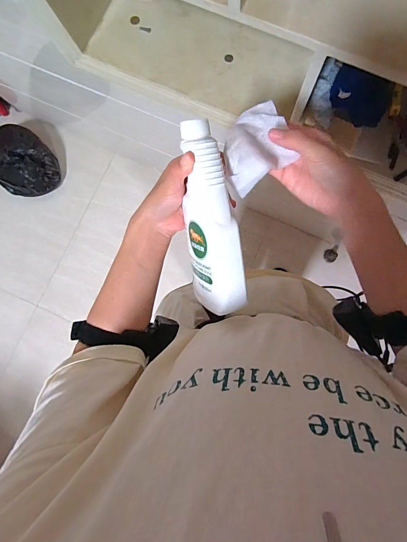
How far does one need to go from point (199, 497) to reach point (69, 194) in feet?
4.890

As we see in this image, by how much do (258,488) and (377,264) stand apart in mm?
231

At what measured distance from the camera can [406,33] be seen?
31.6 cm

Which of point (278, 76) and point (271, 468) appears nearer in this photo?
point (271, 468)

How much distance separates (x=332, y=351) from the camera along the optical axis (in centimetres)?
28.6

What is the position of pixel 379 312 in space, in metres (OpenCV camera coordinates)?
(0.197, 0.042, 0.328)

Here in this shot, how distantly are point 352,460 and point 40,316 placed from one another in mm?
1500

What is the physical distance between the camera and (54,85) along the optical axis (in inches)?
53.46

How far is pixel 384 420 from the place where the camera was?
219 mm

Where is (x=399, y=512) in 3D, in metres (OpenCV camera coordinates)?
(0.103, 0.122, 0.168)

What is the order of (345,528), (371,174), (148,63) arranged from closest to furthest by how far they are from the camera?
(345,528)
(371,174)
(148,63)

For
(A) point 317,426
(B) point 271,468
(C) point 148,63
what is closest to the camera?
(B) point 271,468

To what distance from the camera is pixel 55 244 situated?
4.815 ft

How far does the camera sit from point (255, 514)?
17.1cm

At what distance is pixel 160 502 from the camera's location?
7.46 inches

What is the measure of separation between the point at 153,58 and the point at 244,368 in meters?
0.664

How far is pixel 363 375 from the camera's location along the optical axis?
26.5cm

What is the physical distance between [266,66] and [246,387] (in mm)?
633

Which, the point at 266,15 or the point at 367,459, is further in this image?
the point at 266,15

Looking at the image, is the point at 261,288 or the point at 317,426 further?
the point at 261,288

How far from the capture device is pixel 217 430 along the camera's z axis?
21.7cm

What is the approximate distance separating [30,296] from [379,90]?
4.970ft

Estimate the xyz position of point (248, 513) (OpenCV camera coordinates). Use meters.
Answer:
(0.025, 0.119, 0.172)
